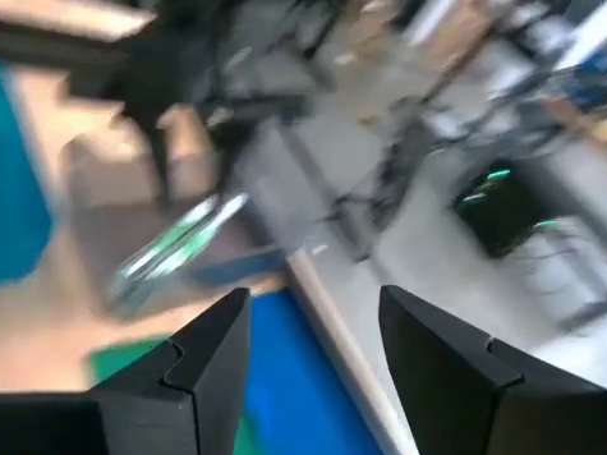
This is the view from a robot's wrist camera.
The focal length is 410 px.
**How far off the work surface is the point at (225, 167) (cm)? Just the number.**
12.6

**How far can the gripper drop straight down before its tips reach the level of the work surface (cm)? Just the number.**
24.3

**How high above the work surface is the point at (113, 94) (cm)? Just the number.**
13.5

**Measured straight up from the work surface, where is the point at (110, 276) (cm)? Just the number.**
0.0

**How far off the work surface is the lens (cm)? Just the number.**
31.9

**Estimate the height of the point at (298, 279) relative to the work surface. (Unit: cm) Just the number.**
1.9

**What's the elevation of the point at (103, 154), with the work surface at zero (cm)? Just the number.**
6.2

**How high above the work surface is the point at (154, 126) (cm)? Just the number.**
13.1

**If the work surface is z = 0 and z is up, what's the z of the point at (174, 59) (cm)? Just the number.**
19.2

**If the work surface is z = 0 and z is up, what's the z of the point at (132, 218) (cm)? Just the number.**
0.0

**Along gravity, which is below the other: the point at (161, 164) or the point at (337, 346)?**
point at (337, 346)

